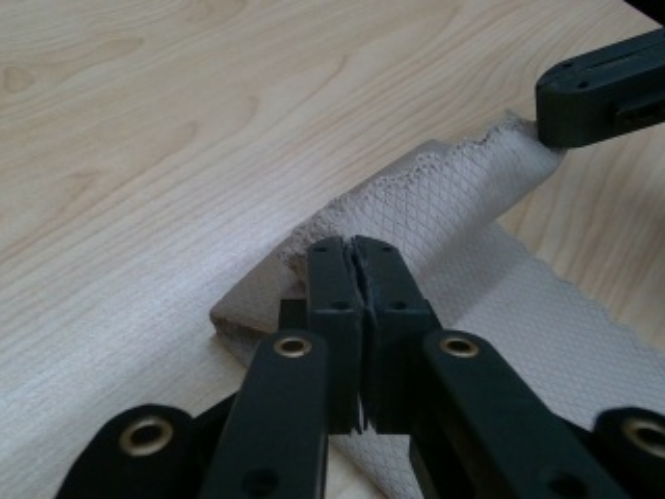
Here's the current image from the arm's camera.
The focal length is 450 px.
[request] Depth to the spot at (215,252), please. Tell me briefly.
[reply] Looks like 16.2 centimetres.
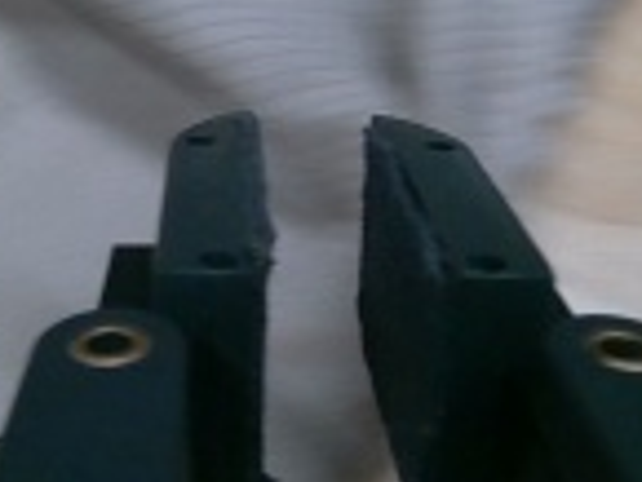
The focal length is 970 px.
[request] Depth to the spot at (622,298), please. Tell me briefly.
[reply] Looks like 14.7 centimetres.
